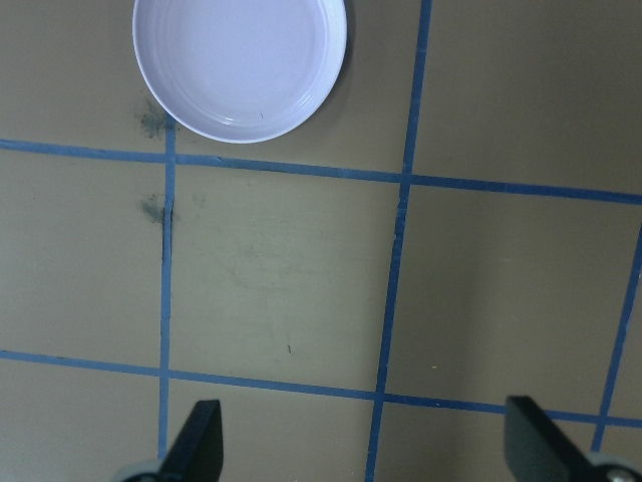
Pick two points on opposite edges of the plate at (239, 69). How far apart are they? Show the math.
Physical span ≈ 18.6 cm
Edges: (141, 71), (338, 71)
Span in the image = 338 − 141 = 197 px
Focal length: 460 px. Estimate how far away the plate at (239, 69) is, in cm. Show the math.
Depth = focal length × physical span / span in the image = 460 × 18.6 / 197 = 43.4 cm
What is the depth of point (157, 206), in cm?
48.8
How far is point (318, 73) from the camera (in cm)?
44.3
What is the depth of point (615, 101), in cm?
44.2
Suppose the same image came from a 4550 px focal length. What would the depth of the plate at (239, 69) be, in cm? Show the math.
Depth = focal length × physical span / span in the image = 4550 × 18.6 / 197 = 429.6 cm
